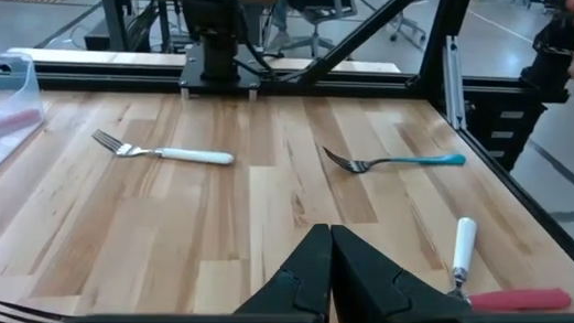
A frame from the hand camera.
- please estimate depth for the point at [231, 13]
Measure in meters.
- About 0.518 meters.
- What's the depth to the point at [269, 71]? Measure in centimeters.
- About 61.4 centimeters.
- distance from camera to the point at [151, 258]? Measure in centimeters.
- About 31.2 centimeters.
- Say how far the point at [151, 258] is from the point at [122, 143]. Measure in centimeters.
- About 19.8 centimeters.
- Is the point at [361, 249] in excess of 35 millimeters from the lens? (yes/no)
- Yes.
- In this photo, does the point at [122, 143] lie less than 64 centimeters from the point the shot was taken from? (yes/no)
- Yes.
